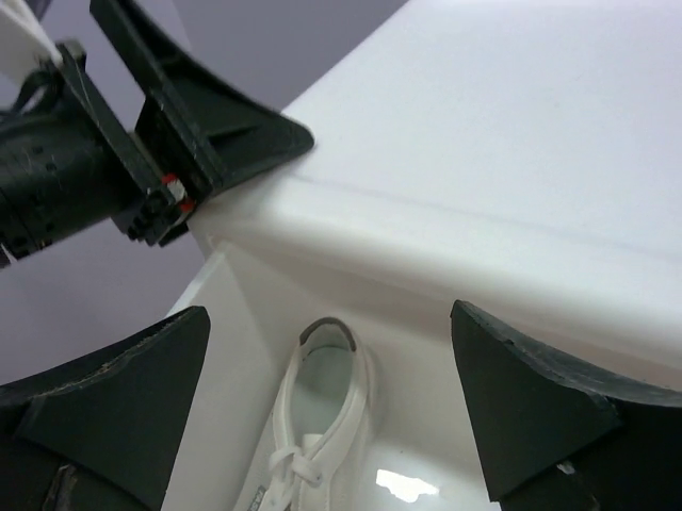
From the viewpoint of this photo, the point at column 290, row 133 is 9.3 inches away.
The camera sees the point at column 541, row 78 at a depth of 10.7 inches.
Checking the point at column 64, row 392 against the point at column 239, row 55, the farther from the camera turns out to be the point at column 239, row 55.
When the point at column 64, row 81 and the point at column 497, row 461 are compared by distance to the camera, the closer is the point at column 497, row 461.
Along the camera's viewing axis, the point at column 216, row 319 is 9.4 inches out.
